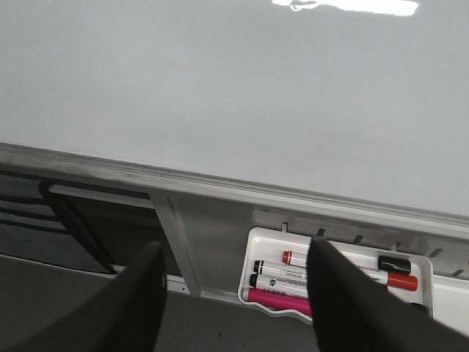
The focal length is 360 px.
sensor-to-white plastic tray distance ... 41.2 centimeters.
